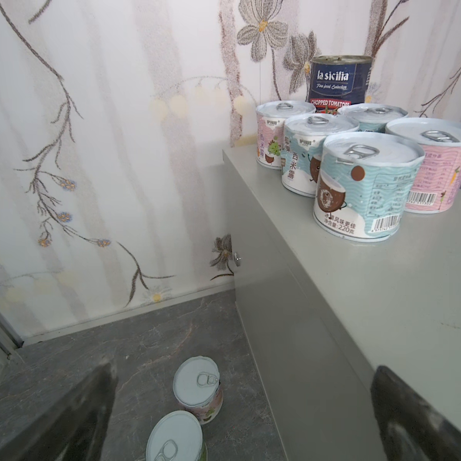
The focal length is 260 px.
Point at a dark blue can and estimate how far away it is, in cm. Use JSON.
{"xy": [340, 74], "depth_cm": 30.8}
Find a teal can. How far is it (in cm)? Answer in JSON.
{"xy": [370, 164], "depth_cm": 17.9}
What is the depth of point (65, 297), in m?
0.567
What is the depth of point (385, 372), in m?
0.087
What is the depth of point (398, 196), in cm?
19.3
